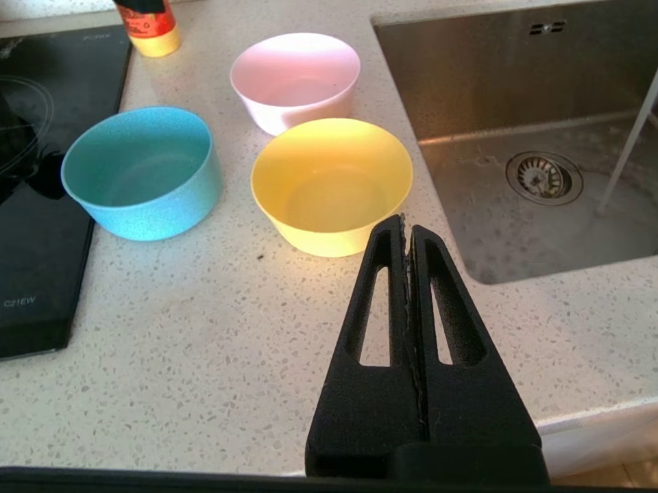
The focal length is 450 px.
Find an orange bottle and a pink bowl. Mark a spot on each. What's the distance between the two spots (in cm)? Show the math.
Orange bottle: at (164, 38), depth ≈ 49.2 cm
Pink bowl: at (295, 72), depth ≈ 45.1 cm
Offset across the image ≈ 16.2 cm
Depth offset = 49.2 - 45.1 = 4.1 cm
Total distance = √(offset across the image² + depth offset²) = √(16.2² + 4.1²) = 16.7 cm
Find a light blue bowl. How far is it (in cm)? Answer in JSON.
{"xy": [142, 179], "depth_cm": 38.5}
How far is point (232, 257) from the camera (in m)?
0.346
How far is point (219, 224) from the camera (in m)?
0.364
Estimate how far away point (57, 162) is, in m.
0.403
